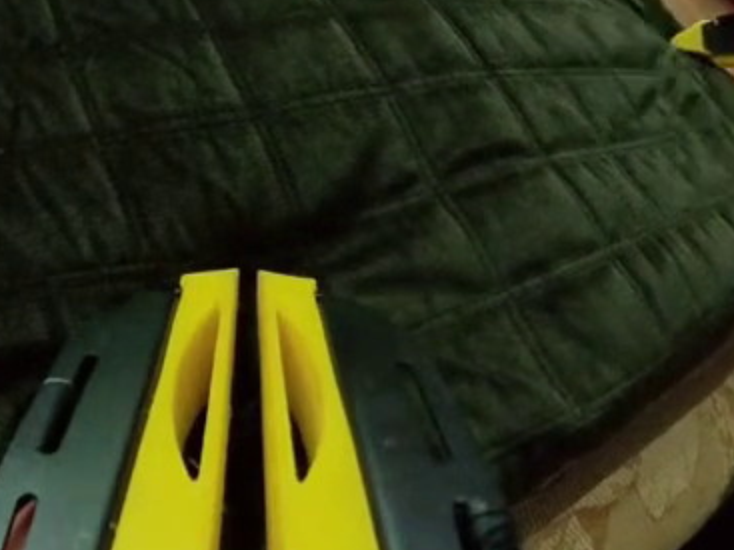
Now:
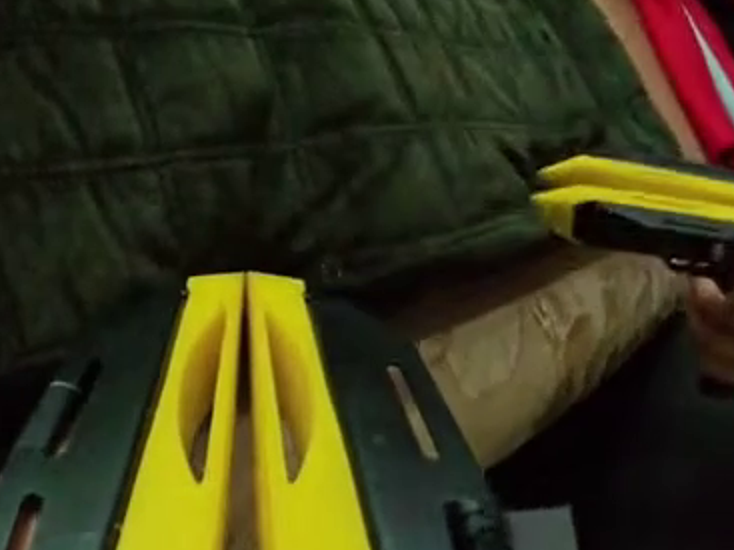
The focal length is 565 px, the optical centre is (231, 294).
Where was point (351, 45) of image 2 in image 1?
[539, 188]
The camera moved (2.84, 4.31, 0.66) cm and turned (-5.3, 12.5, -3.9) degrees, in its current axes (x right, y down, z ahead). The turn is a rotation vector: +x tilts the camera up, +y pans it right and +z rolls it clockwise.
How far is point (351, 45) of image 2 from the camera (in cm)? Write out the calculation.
In image 1: (539, 188)
Lens distortion: too large to triangulate
Depth ~ 20.0 cm
